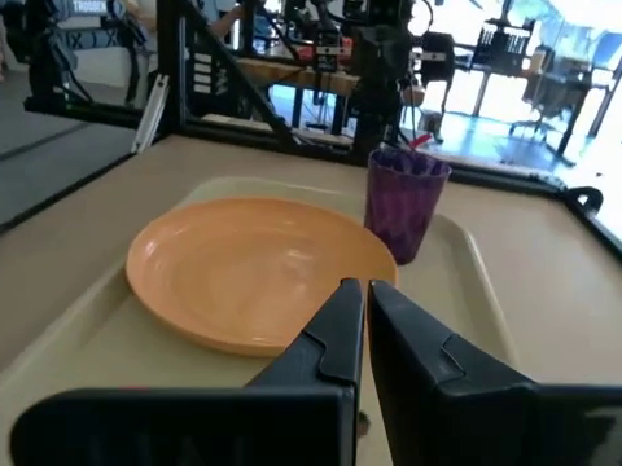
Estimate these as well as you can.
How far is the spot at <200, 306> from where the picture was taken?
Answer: Approximately 15.2 inches.
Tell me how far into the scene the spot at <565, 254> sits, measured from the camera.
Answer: Approximately 21.9 inches.
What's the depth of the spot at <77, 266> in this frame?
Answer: Approximately 16.6 inches.
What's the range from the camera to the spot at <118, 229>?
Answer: Approximately 19.3 inches.
